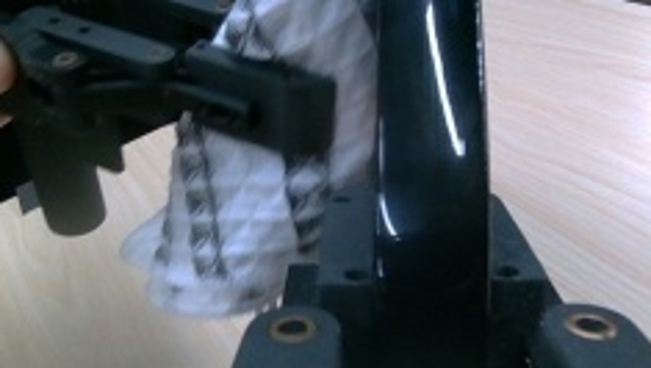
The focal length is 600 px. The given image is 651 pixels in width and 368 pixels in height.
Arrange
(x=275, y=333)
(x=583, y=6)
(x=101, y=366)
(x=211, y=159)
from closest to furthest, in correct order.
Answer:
(x=275, y=333)
(x=211, y=159)
(x=101, y=366)
(x=583, y=6)

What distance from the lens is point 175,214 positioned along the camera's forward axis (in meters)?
0.185

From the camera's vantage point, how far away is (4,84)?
0.531ft

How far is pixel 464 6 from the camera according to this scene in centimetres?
7.7

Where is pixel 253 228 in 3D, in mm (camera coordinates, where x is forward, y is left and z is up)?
(173, 20, -13)

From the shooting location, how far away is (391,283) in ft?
0.232

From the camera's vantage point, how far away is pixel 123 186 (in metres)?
0.483

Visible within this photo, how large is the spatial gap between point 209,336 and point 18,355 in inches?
4.66

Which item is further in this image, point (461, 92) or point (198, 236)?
point (198, 236)

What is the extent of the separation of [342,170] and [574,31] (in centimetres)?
43.7

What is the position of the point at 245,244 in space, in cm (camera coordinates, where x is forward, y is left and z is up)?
(17.5, 2.3, -1.8)

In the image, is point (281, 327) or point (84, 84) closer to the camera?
point (281, 327)

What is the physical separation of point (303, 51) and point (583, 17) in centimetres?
47.3

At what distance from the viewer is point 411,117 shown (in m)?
0.073

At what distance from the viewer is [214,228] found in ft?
0.583

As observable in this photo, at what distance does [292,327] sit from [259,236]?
0.334ft

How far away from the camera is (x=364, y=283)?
77 millimetres

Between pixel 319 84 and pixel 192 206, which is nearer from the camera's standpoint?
pixel 319 84

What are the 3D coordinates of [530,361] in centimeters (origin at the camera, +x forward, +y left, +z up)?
(7.5, -2.6, -2.3)

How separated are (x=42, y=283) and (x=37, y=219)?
0.083 m

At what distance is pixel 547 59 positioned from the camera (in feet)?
1.623

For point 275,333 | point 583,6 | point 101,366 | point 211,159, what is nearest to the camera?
point 275,333

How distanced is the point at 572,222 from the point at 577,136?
0.290ft
